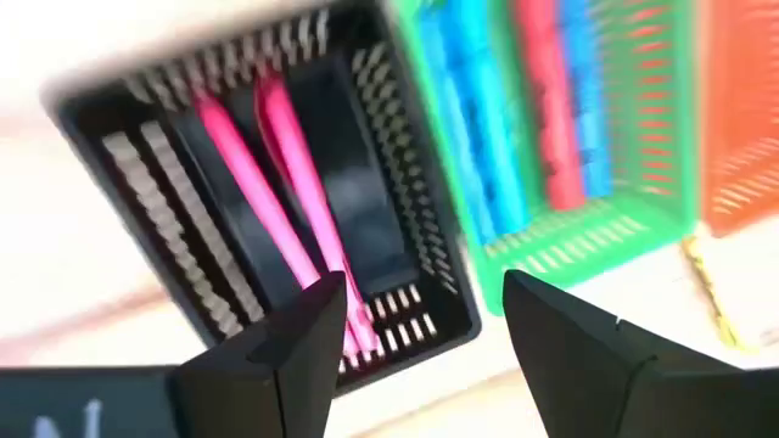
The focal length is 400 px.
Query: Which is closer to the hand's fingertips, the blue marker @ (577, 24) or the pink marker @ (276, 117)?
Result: pink marker
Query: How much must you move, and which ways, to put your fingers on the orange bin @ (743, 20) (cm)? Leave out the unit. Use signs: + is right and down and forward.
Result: (19, -9, 15)
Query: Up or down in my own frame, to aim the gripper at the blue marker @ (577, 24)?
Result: up
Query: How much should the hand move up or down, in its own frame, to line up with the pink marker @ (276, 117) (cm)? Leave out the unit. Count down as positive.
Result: -4
